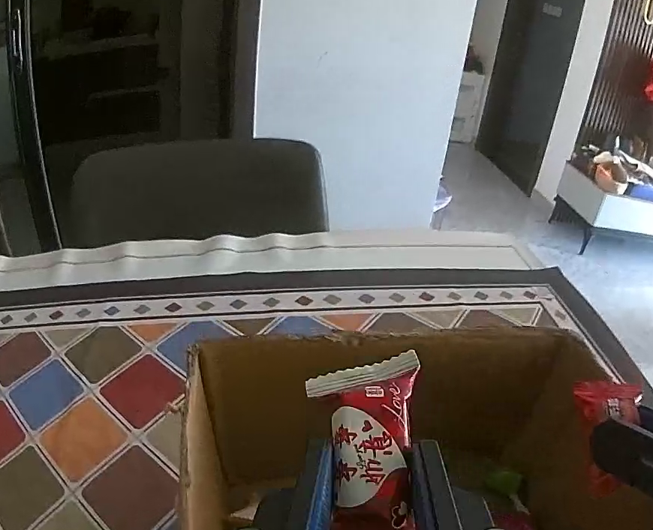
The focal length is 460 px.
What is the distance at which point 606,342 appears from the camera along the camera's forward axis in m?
0.482

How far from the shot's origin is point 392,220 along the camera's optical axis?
5.080 ft

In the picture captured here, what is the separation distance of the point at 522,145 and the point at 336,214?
2.073 m

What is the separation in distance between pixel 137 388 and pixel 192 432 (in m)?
0.233

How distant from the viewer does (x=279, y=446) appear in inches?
11.20

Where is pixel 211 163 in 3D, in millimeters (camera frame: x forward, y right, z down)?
(625, -162, -146)

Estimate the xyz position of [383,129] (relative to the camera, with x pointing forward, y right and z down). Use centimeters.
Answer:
(136.0, 16.4, -41.7)

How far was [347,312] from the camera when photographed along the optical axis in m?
0.502

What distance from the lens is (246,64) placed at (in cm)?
118.0

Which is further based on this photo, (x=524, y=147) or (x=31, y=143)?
(x=524, y=147)

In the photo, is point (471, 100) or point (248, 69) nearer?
point (248, 69)

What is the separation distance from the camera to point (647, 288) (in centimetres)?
200.3

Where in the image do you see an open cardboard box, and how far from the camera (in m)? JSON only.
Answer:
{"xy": [257, 412], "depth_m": 0.263}

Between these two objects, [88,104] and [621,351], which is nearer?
[621,351]

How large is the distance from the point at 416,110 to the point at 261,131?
46.3 cm

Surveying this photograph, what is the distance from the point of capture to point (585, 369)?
0.247m

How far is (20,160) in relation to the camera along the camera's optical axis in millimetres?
1303

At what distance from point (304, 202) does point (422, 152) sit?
878mm
